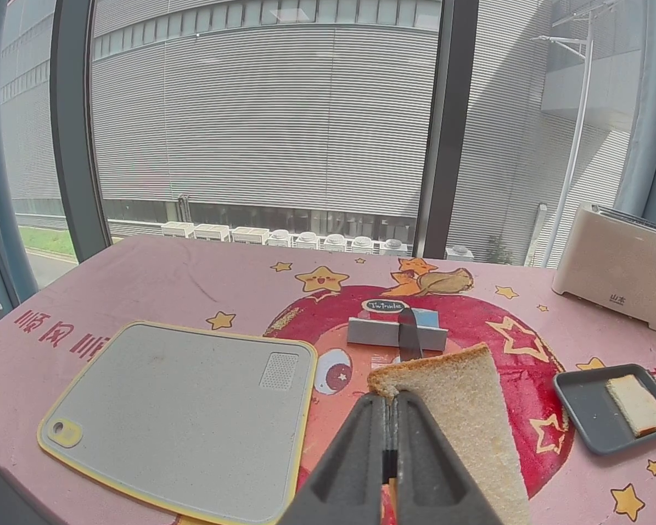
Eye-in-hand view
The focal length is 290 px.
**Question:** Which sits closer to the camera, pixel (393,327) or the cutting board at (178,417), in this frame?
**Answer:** the cutting board at (178,417)

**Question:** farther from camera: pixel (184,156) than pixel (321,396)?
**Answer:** yes

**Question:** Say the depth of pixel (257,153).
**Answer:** 34.4 inches

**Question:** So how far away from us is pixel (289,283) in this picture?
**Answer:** 17.8 inches

